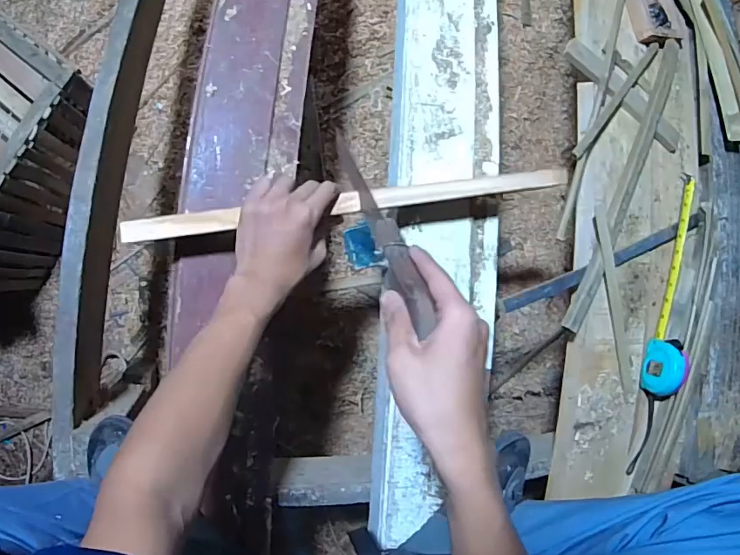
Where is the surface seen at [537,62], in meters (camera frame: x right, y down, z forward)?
(0.387, -0.485, 1.120)

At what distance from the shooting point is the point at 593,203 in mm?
703

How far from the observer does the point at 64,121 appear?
726mm

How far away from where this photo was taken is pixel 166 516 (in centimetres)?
30.7

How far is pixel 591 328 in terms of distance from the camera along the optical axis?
2.330 ft

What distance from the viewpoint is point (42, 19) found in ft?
3.33

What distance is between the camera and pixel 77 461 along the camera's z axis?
1.887 ft

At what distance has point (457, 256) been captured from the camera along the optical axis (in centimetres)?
64.6

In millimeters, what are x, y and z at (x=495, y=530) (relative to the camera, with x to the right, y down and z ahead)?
(82, 174, 330)

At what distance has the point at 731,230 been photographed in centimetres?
77.2

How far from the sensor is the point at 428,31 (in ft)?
2.08

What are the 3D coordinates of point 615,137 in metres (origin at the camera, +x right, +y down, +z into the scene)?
(0.365, -0.197, 0.717)

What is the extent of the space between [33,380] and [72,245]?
27.57 inches

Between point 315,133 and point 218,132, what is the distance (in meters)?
0.51

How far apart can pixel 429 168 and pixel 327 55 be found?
0.54 m
